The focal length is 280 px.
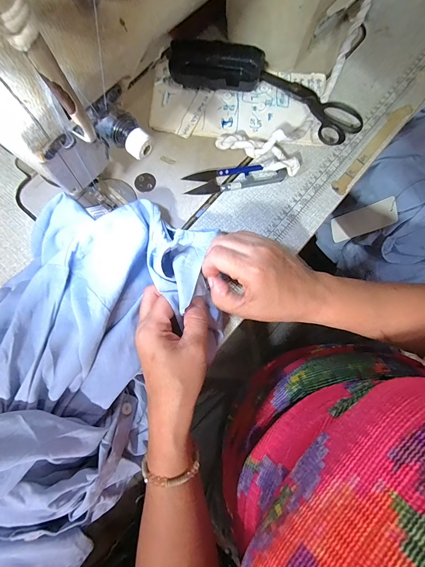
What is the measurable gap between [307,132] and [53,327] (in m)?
0.351

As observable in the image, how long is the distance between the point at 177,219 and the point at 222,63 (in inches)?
8.20

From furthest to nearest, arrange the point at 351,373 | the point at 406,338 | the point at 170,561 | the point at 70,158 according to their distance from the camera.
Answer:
1. the point at 351,373
2. the point at 406,338
3. the point at 170,561
4. the point at 70,158

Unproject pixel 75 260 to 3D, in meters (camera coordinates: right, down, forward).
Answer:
(-0.128, -0.021, 0.265)

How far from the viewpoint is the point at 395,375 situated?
0.328m

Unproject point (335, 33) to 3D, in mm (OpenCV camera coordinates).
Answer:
(165, -335, 381)

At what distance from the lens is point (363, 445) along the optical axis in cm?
21.2

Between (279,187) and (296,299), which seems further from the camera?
(279,187)

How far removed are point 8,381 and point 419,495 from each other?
30.4 cm

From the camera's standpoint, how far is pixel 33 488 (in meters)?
0.216

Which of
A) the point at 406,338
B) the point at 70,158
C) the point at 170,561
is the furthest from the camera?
the point at 406,338

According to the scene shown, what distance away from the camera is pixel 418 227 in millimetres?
451

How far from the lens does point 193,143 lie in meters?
0.343

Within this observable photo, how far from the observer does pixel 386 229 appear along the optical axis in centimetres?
47.4

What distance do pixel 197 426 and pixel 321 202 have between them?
0.377m

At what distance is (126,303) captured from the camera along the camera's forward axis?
270mm

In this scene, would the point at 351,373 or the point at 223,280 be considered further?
the point at 351,373

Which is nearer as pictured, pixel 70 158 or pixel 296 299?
pixel 70 158

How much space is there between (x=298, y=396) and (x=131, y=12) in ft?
1.181

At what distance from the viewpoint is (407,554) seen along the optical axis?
0.160 m

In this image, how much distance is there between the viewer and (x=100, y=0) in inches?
5.60

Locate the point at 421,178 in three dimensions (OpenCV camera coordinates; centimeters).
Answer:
(32.2, -16.1, 43.6)

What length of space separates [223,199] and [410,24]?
364 mm
